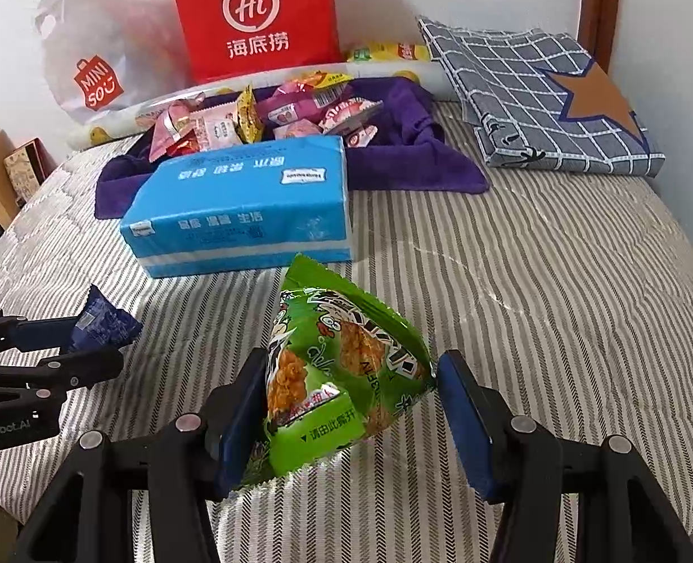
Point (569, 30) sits 413mm from the camera.
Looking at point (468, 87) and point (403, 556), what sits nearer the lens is point (403, 556).
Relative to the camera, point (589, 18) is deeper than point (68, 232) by 64mm.
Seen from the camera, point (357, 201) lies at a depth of 277mm.
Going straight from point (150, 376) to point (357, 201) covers 203mm.
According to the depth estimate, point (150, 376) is 186mm from the camera.
